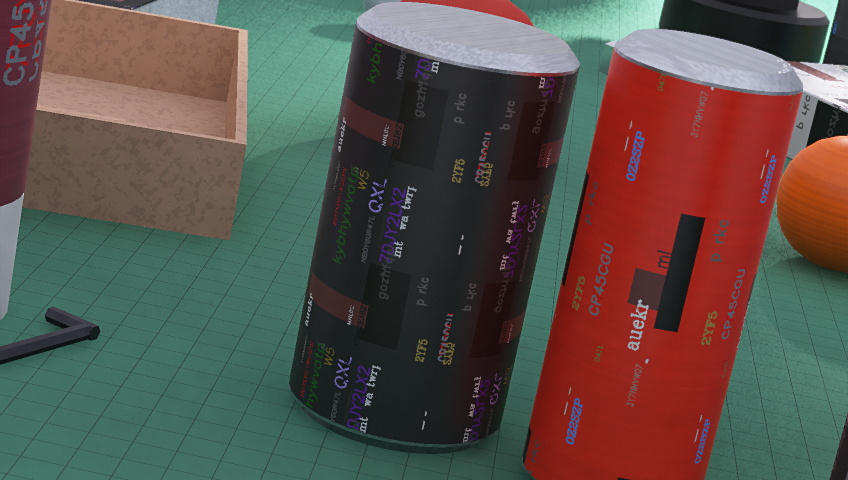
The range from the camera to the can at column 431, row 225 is 57.3 cm.
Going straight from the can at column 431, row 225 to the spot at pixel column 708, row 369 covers 8.7 cm.
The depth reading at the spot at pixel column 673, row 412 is 56.5 cm.
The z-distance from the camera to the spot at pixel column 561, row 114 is 58.2 cm.
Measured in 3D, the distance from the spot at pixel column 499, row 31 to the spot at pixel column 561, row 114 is 3.2 cm.
